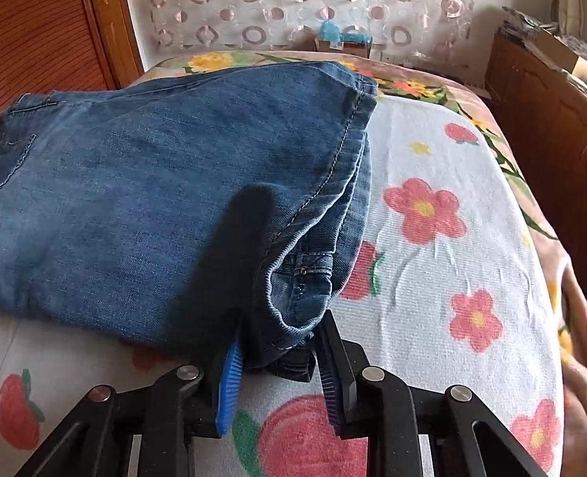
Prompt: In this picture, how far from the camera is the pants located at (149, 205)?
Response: It's roughly 15.7 cm from the lens.

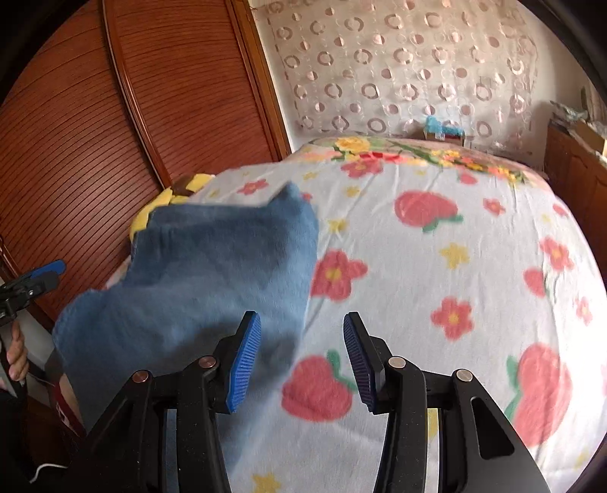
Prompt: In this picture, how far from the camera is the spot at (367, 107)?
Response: It's roughly 162.2 cm from the lens.

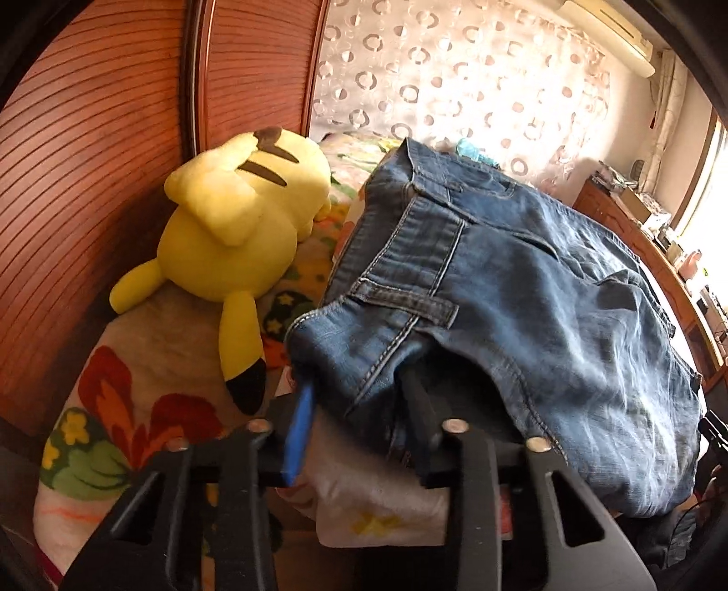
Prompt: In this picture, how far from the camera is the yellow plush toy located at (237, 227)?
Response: It's roughly 31.0 cm from the lens.

